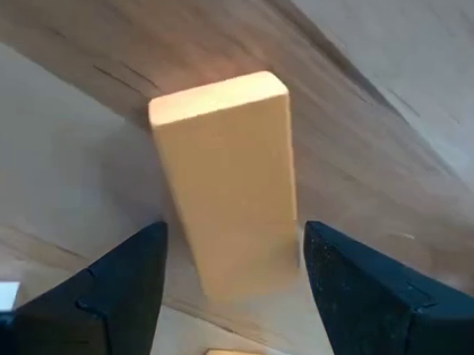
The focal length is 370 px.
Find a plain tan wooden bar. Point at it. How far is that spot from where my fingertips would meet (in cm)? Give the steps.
Where the fingertips would meet: at (239, 235), depth ≈ 10.9 cm
Plain tan wooden bar: at (221, 121), depth ≈ 7.6 cm
Forward = object depth - fingertip depth = 7.6 - 10.9 = -3.3 cm
Right of the fingertips ≈ -0.7 cm
Down from the fingertips ≈ -2.9 cm
Total distance = √(forward² + right² + down²) = √((-3.3)² + (-0.7)² + (-2.9)²) = 4.4 cm
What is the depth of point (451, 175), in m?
0.114
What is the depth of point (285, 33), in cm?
8.2
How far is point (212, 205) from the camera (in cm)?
8.7
